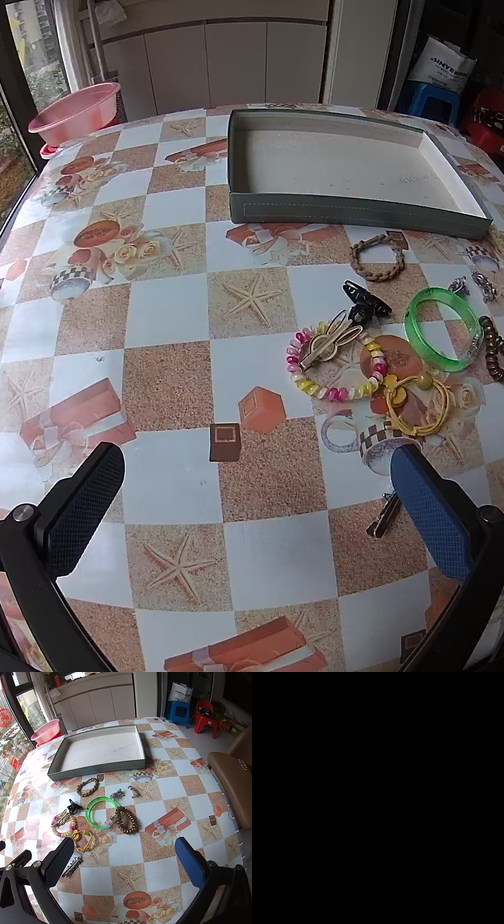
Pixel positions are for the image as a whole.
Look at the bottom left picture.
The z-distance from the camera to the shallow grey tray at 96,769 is 0.308 metres.
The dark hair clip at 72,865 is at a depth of 0.202 metres.
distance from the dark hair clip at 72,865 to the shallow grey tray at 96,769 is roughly 0.244 metres
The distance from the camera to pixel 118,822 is 0.232 metres.
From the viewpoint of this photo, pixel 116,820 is 0.253 metres away.
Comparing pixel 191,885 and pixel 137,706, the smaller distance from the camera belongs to pixel 191,885.
